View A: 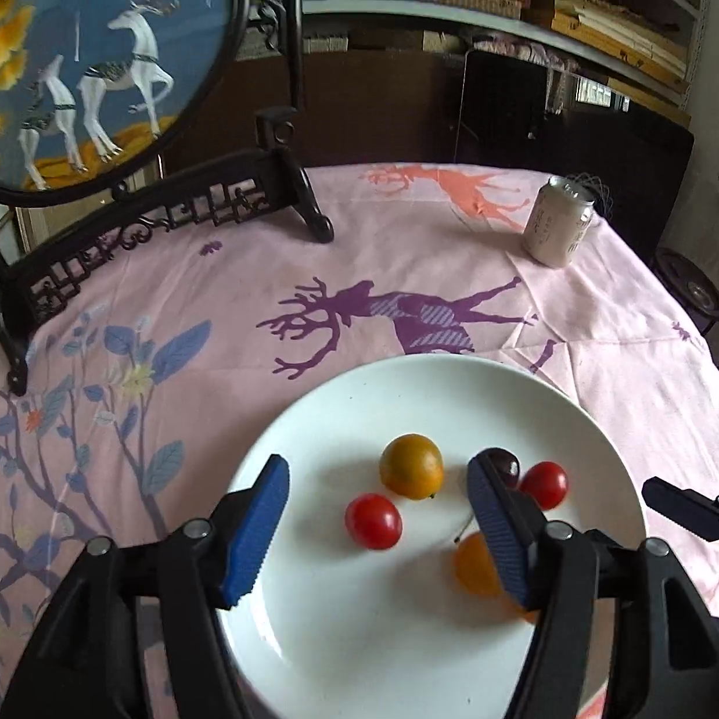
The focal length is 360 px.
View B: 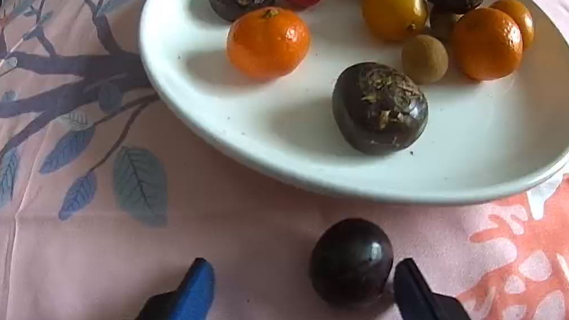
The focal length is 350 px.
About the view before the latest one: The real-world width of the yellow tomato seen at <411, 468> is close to 35 millimetres.
